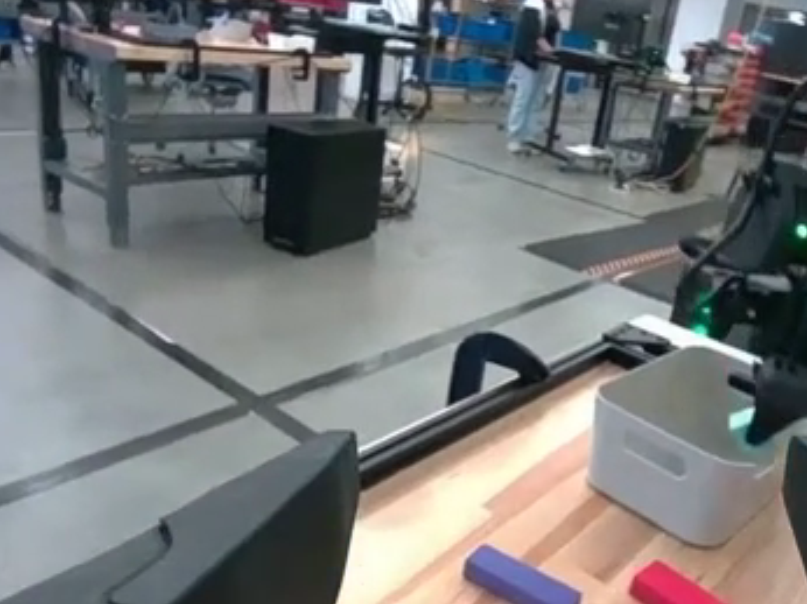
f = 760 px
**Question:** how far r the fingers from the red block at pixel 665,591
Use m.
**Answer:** 0.423 m.

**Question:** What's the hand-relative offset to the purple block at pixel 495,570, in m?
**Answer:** 0.026 m to the left / 0.251 m down / 0.313 m forward.

